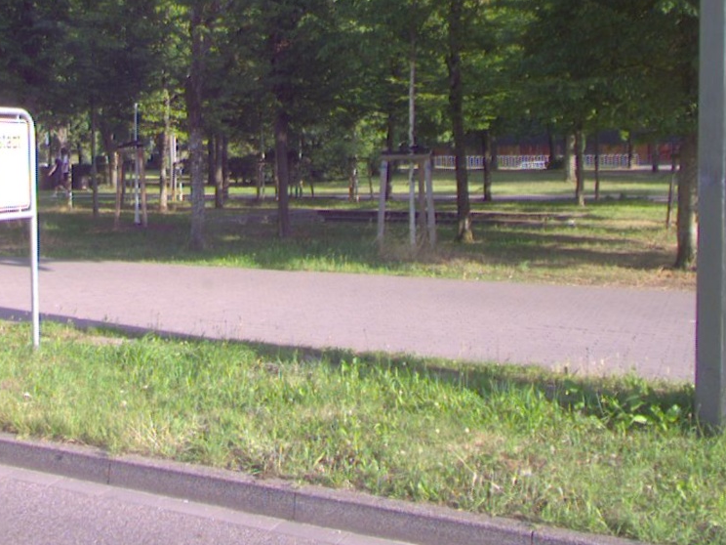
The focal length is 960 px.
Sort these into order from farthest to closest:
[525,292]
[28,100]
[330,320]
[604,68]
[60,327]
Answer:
[28,100], [604,68], [525,292], [330,320], [60,327]

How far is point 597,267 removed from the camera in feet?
38.4

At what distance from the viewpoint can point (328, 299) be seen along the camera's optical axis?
29.5ft

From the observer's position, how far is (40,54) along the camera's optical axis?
13.8 metres

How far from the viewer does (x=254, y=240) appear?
49.7 ft

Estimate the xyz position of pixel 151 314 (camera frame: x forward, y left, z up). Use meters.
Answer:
(8.22, 1.82, -0.37)

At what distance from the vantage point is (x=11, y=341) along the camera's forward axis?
22.9ft

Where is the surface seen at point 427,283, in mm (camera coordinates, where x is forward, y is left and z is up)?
(10065, -600, -95)

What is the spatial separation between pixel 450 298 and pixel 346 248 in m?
3.98

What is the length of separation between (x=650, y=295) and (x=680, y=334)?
1.78 meters

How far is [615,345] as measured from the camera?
24.4 feet

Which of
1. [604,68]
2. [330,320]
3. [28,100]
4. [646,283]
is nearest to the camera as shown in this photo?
[330,320]

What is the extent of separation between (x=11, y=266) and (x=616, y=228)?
1142 centimetres

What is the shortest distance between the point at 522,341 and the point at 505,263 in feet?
14.7

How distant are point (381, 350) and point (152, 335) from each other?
1716mm

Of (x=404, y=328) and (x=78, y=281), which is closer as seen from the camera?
(x=404, y=328)

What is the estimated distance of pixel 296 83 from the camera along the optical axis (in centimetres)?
1535

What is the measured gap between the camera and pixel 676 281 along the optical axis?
10390 mm

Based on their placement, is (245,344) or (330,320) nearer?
(245,344)

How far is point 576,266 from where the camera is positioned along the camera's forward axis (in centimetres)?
1175

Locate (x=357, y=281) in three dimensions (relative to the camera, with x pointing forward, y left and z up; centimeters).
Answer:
(1014, 8, -9)

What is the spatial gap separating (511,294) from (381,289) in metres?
1.18

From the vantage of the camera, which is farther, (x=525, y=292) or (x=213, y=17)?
(x=213, y=17)
